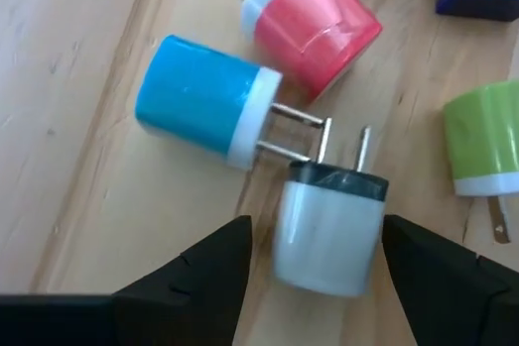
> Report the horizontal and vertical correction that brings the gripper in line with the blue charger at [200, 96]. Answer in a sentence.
The horizontal and vertical correction to target the blue charger at [200, 96] is 3.3 cm to the left and 4.5 cm up.
